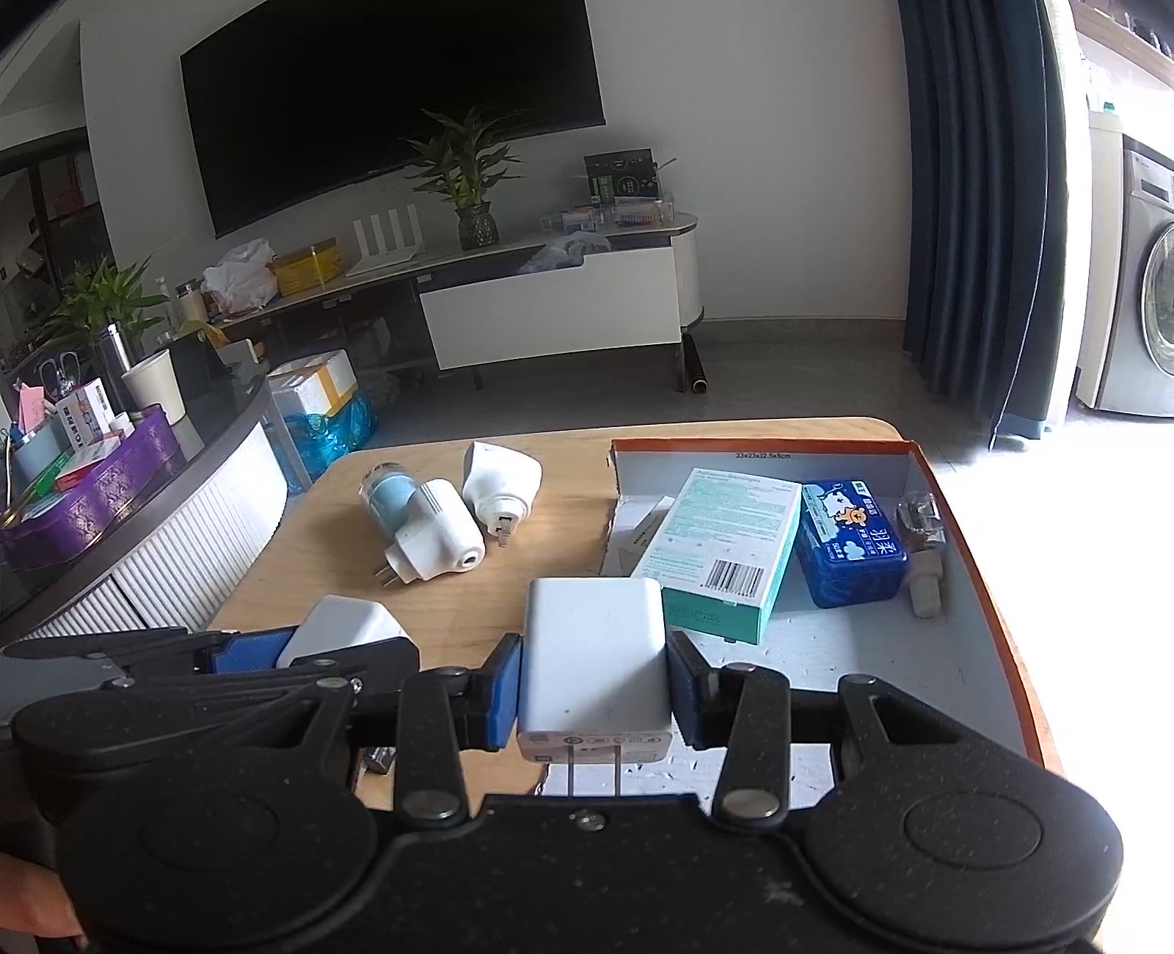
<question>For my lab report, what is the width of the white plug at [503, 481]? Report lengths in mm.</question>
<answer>51</answer>
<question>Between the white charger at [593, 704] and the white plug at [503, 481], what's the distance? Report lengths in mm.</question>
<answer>284</answer>
